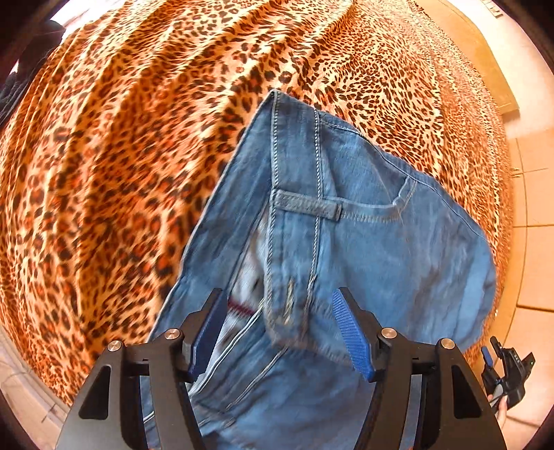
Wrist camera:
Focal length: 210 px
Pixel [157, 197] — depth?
0.195 metres
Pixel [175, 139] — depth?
0.206 metres
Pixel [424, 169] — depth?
0.301 metres
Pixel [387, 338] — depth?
0.069 metres
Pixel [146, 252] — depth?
0.190 metres
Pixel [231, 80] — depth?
0.218 metres
